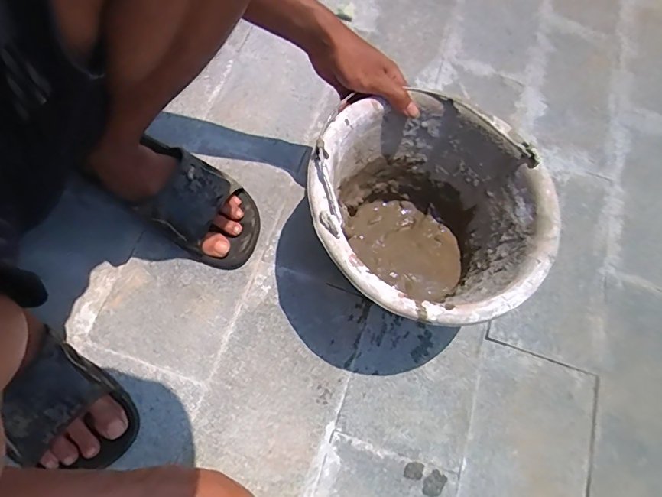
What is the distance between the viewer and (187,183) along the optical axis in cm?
51.6

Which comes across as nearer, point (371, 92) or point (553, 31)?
point (371, 92)

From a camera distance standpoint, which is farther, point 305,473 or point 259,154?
point 259,154

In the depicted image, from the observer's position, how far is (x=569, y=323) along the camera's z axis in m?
0.58

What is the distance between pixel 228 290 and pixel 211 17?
316 millimetres

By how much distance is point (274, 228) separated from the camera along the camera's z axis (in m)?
0.58

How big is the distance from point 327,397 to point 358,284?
0.19m

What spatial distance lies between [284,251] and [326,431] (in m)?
0.22

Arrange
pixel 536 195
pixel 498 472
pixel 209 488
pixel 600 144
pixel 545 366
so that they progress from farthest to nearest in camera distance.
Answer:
pixel 600 144 > pixel 545 366 > pixel 498 472 > pixel 536 195 > pixel 209 488

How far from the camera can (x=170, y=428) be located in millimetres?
477

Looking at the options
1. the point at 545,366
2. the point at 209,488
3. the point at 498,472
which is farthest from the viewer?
the point at 545,366

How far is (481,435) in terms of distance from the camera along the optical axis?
0.52m

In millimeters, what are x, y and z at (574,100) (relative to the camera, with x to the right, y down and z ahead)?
(411, -250, 738)

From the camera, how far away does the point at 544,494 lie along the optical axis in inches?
19.88

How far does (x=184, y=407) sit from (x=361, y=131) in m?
0.36

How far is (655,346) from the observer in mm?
595

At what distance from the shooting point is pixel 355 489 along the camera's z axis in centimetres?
48.0

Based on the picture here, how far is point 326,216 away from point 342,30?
0.675 ft

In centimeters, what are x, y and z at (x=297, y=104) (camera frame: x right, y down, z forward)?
(-5.0, -21.5, 65.3)

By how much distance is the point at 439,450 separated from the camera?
505mm

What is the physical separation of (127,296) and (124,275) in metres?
0.03

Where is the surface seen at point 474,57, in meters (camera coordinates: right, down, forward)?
(0.245, -0.326, 0.746)

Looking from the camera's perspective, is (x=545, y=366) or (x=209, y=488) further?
(x=545, y=366)
